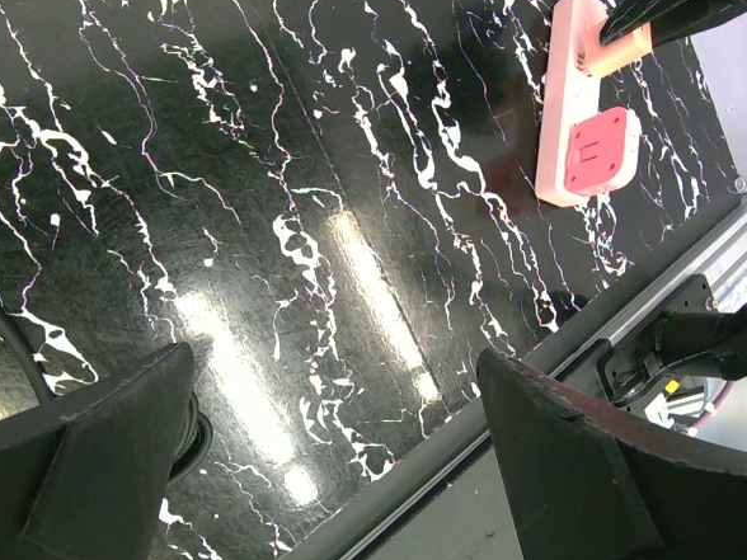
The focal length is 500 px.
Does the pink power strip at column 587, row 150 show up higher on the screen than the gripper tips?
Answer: Yes.
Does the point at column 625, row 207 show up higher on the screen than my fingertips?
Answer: Yes.
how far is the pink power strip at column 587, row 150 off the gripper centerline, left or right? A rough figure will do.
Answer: Right: 8in.
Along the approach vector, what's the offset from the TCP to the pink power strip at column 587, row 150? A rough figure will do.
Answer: About 11in.
